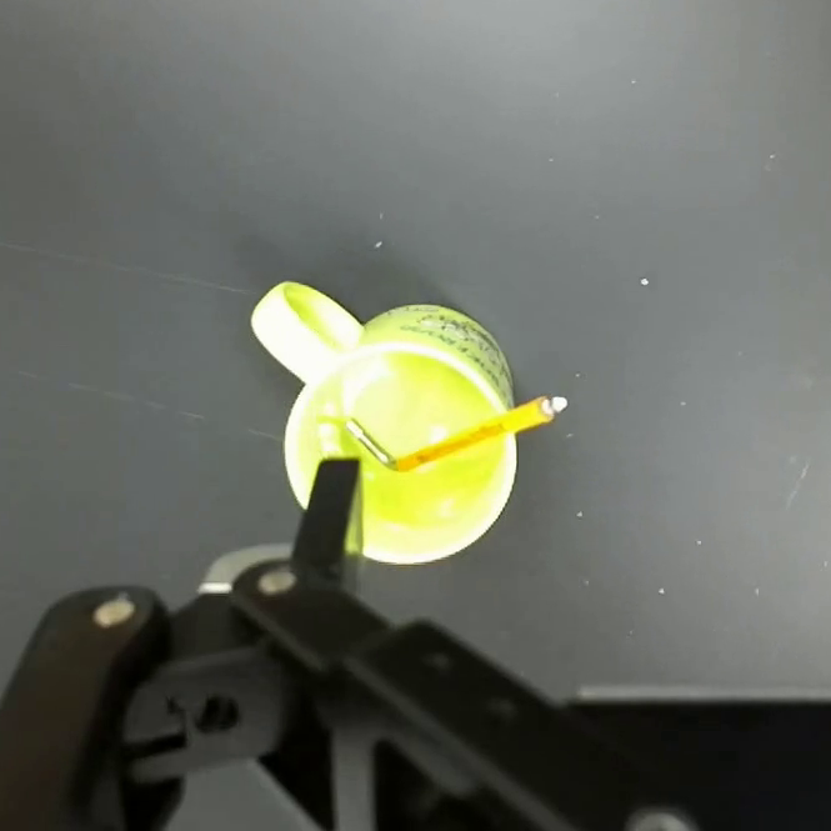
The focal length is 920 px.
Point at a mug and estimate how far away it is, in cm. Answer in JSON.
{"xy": [427, 390], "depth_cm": 41.0}
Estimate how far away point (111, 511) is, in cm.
45.7
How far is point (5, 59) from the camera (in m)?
0.408
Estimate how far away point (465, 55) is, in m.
0.395
